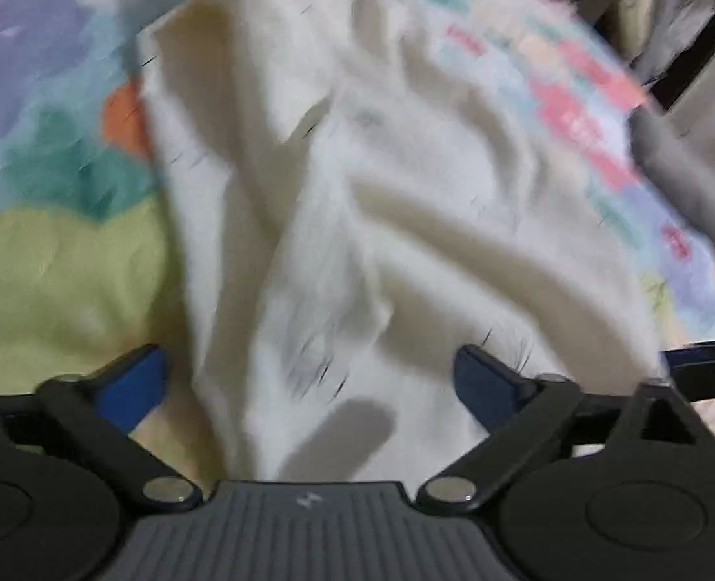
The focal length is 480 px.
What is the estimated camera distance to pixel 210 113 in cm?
18.9

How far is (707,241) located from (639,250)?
21.2 cm

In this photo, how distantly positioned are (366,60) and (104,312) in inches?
7.72

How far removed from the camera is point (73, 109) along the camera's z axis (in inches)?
6.46

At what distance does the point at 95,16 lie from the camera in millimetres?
198

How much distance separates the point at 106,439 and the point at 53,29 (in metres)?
0.216

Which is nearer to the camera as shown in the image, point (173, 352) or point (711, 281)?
point (173, 352)

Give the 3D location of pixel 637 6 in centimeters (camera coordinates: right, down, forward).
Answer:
(107.0, -99.3, 132.7)

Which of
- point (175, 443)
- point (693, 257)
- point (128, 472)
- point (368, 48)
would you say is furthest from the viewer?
point (693, 257)

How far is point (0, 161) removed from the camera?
13.6 centimetres

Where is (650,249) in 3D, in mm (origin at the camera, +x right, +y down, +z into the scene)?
(269, -30, 383)

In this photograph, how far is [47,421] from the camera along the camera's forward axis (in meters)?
0.077

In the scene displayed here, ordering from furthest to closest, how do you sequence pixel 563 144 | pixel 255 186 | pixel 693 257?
pixel 693 257
pixel 563 144
pixel 255 186

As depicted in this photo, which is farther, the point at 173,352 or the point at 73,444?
the point at 173,352

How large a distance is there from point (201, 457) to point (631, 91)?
94.1cm

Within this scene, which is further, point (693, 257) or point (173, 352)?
point (693, 257)

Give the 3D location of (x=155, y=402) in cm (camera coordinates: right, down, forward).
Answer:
(-5.2, 3.0, 11.7)

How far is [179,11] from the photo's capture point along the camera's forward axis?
21.6cm

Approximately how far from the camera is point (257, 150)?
0.170 meters

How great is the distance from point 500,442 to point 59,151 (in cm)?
17.3

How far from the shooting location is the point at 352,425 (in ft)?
0.498

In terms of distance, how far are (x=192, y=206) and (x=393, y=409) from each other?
98mm

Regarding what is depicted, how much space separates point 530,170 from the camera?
271 mm
